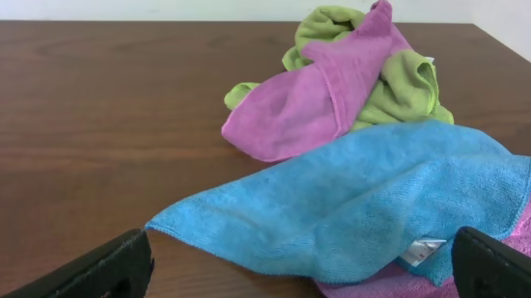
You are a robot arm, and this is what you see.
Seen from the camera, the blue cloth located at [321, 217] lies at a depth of 0.255 m.
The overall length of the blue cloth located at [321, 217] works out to 0.249 m.
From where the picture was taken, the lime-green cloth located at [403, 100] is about 0.340 m away.
